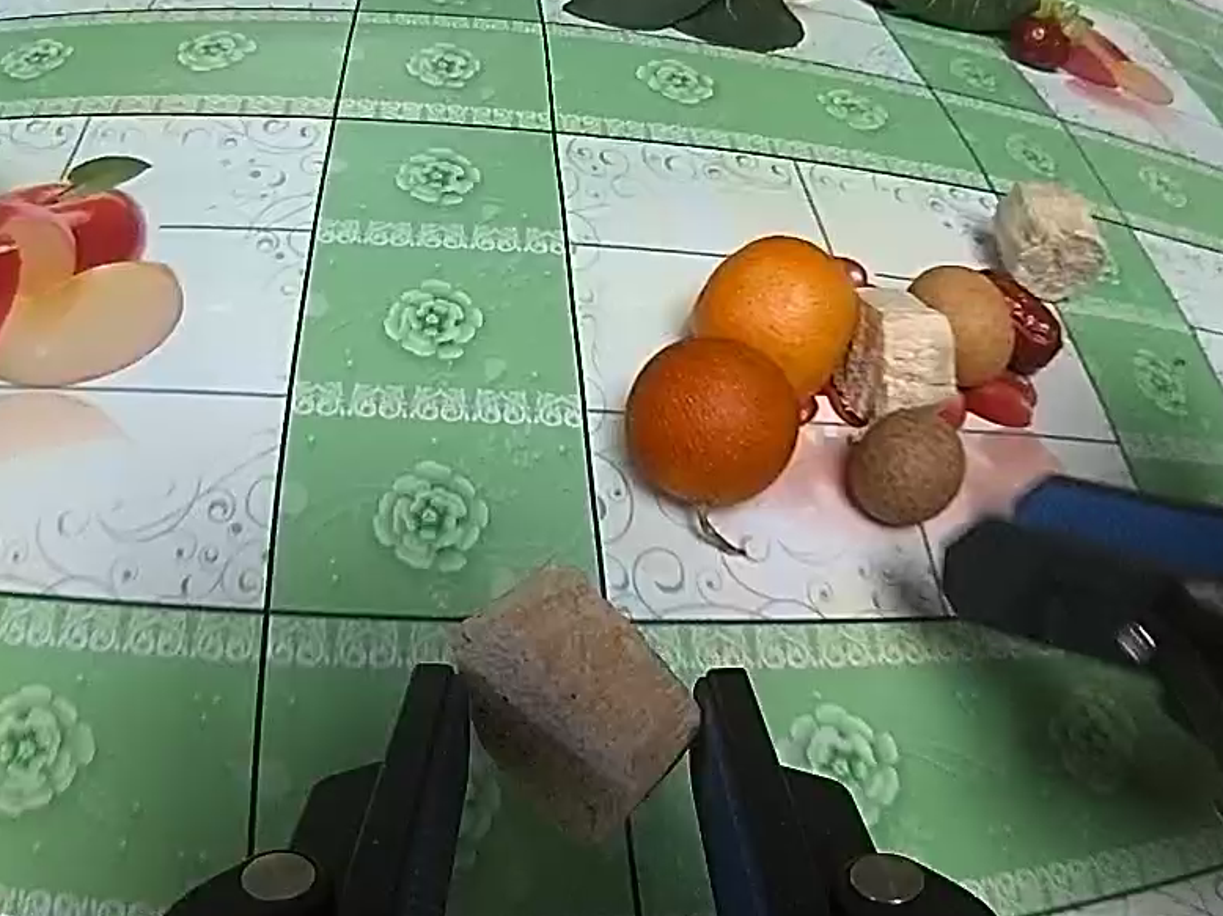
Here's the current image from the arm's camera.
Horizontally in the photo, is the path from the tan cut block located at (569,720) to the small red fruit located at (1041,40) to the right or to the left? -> right
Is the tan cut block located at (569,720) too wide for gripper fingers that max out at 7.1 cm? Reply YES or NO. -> NO
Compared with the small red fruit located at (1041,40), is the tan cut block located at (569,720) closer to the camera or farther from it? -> closer
